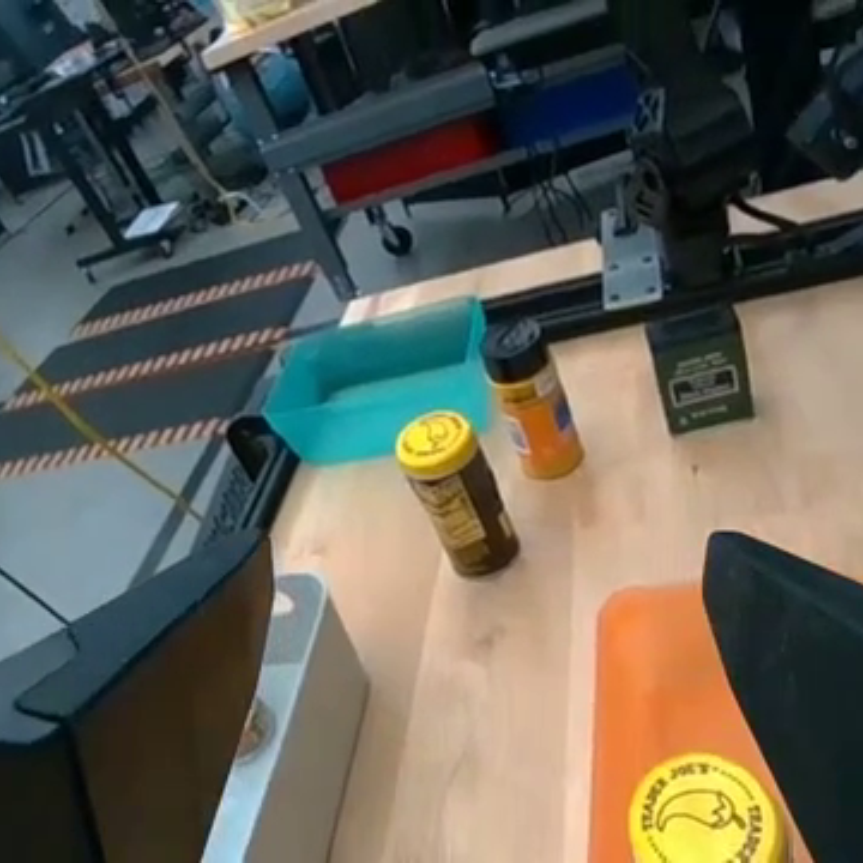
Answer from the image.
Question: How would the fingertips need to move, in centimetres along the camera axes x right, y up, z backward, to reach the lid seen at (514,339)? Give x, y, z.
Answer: (5.2, 8.5, -40.5)

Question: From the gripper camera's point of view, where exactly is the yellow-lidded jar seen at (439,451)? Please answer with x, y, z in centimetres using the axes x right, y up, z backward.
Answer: (1.1, -0.7, -45.9)

